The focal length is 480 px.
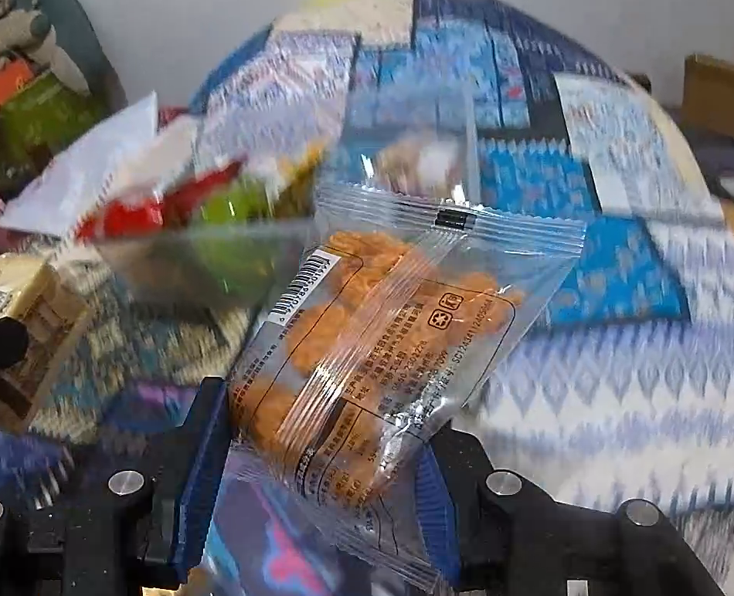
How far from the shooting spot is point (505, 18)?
555 millimetres

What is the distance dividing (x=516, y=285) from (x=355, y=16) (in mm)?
567

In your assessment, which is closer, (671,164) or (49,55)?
(671,164)

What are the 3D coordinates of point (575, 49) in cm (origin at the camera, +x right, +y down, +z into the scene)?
(29.1, -32.7, 53.8)

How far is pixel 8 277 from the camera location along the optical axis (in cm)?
16.2

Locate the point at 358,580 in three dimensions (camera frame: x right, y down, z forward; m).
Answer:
(-0.001, 0.119, 0.176)

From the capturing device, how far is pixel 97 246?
281 millimetres

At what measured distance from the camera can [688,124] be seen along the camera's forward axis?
100.2 cm

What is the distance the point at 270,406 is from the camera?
11.1 centimetres

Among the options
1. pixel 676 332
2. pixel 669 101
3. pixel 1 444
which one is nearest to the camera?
pixel 676 332

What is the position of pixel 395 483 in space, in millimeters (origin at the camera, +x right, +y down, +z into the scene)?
(7, 42, 102)

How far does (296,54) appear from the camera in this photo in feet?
1.693

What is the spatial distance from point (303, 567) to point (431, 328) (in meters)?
0.136

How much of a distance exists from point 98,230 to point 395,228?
0.215 meters

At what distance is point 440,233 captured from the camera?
0.132 metres

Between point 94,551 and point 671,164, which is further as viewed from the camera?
point 671,164

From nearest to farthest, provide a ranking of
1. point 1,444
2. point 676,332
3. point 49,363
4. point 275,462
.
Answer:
point 275,462 → point 49,363 → point 676,332 → point 1,444

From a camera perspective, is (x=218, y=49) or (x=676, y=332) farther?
(x=218, y=49)

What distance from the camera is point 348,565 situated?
18.1cm

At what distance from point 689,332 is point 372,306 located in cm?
20.9

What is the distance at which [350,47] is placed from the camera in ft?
1.674

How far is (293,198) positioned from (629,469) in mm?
224

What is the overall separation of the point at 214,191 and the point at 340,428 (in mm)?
229
